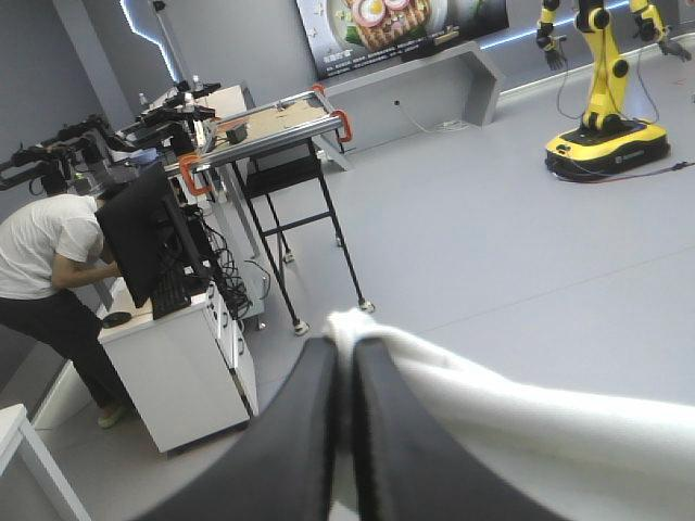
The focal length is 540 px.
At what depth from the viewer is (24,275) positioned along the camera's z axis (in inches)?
76.72

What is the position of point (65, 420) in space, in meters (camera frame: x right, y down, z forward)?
(-1.313, 0.887, 2.571)

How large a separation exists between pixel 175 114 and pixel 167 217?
2.001 feet

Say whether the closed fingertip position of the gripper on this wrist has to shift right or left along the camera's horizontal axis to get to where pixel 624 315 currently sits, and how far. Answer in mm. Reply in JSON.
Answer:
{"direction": "right", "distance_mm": 1090}

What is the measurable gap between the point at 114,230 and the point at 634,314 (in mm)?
1908

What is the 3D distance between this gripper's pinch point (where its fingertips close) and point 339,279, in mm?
2955

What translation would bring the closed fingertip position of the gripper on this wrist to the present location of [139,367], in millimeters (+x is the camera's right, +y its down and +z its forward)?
(-753, 463, 1876)

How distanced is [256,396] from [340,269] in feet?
3.43

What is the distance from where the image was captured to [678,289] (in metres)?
2.15

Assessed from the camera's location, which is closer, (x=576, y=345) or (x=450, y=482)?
(x=450, y=482)

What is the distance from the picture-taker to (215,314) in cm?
211.6

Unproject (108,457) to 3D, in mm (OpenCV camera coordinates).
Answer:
(-970, 926, 2241)

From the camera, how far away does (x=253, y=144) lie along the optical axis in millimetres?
2234

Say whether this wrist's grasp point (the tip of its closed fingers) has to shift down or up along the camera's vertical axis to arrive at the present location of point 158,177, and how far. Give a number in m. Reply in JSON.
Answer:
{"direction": "up", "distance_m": 0.248}

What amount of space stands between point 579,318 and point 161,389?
65.13 inches

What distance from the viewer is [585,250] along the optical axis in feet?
8.56

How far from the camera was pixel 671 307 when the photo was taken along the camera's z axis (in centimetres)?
206.2

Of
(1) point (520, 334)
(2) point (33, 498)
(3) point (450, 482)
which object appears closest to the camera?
(3) point (450, 482)

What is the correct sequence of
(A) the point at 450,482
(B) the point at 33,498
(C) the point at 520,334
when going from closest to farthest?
(A) the point at 450,482
(B) the point at 33,498
(C) the point at 520,334

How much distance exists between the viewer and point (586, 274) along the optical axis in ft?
7.95

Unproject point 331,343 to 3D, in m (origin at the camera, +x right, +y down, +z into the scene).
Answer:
(-0.002, 0.023, 0.111)

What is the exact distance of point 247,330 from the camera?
2.85 meters

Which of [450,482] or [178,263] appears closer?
[450,482]

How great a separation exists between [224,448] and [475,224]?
190.1 cm

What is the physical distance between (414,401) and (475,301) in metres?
2.48

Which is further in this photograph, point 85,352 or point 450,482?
point 85,352

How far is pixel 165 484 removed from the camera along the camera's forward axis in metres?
2.00
